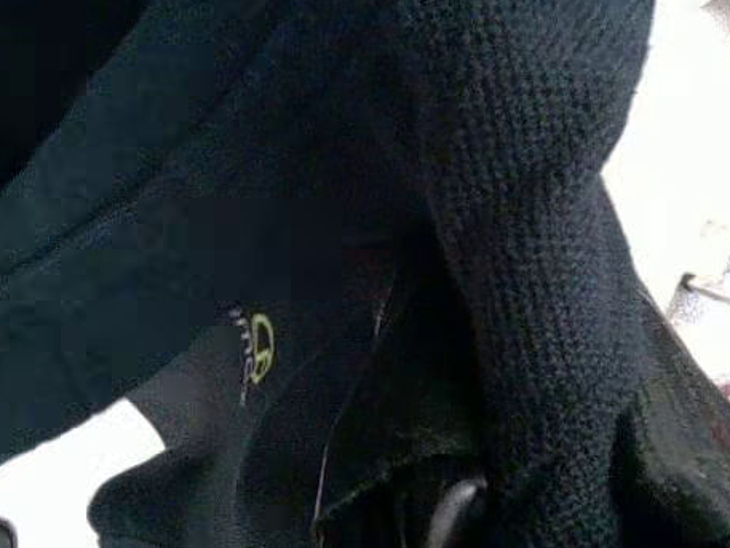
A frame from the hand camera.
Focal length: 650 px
The spot at pixel column 714, row 291 is how far from the camera (inches)? Answer: 36
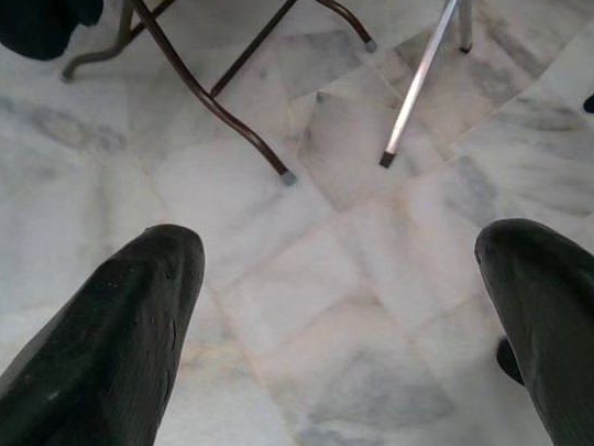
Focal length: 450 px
The spot at pixel column 116, row 47 is how far from the camera (inches)? Answer: 34
